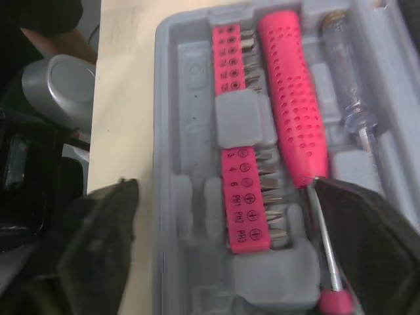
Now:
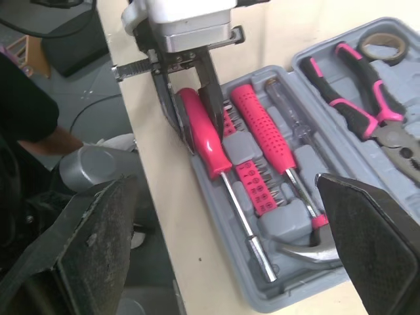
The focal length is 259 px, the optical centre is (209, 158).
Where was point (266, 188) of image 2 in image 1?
[260, 202]
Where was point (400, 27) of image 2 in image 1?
out of view
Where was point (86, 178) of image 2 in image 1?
[51, 95]
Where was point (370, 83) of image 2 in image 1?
out of view
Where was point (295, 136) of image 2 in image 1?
[344, 126]
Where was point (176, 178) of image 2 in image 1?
[128, 136]
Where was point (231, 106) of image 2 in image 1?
[254, 43]
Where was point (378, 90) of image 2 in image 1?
out of view
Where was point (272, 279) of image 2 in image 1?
out of view
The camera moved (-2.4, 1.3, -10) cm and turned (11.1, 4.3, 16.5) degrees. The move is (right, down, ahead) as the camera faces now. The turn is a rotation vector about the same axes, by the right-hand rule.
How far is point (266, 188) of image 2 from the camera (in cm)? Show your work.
Match in image 1: (260, 202)
Lens distortion: small
Without the rotation = (260, 202) rotated by (-11.1, -4.3, -16.5) degrees = (260, 240)
Shift in y = 240 - 188 = 52 px
Pixels from centre = 240 - 158 = 82 px
Depth = (focal length × move down - pixels from centre × move ahead) / shift = (259 × 1.3 - 82 × (-10)) / 52 = (336.7 - (-820)) / 52 = 1156.7 / 52 = 22.2 cm
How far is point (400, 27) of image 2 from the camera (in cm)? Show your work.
Match in image 1: out of view, so can't triangulate
Depth by eye ≈ 26.5 cm
